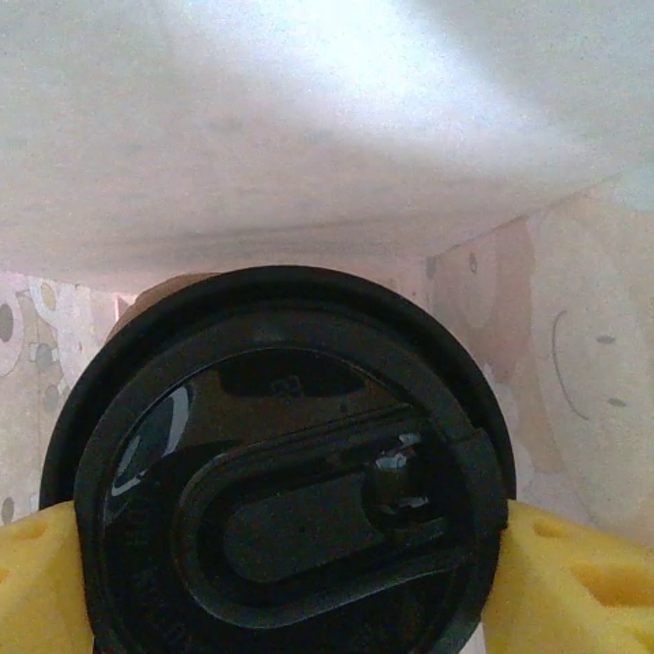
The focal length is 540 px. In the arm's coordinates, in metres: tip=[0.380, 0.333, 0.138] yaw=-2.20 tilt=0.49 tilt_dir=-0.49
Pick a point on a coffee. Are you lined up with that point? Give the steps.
Coffee: at (284, 463)
Where the gripper would land: (290, 535)
Offset right in the picture ~ 0.000 m
Offset up in the picture ~ 0.015 m
Picture right, in the arm's axes = (cos(yaw), sin(yaw)) = (cos(-2.20), sin(-2.20)) = (-0.589, -0.808)
Picture up, in the arm's axes = (-sin(yaw), cos(yaw)) = (0.808, -0.589)
Move = offset right * picture right + offset up * picture up = 0.000 * (-0.589, -0.808) + 0.015 * (0.808, -0.589) = (0.012, -0.009) m
Goal = tip + move = (0.380, 0.333) + (0.012, -0.009) = (0.392, 0.324) m
Length of the move = sqrt(0.012**2 + (-0.009)**2) = 0.015 m
Lined up (within 0.02 m)? 0.015 < 0.02, so yes
